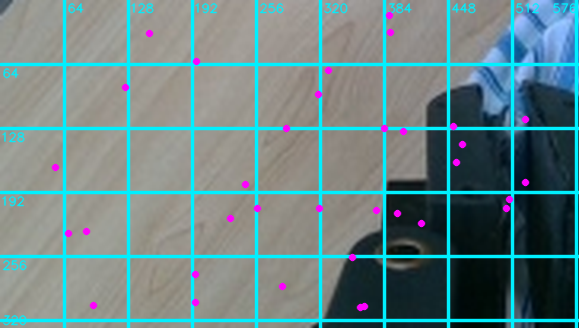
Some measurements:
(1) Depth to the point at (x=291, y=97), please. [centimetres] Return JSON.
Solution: {"answer_cm": 28.1}
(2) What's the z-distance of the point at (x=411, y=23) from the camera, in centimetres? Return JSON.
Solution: {"answer_cm": 26.8}
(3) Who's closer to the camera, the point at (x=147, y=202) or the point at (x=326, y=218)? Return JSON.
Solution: {"answer": "point at (x=326, y=218)"}
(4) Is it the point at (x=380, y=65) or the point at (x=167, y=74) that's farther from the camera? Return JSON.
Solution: {"answer": "point at (x=167, y=74)"}
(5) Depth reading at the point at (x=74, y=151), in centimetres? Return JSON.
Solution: {"answer_cm": 32.3}
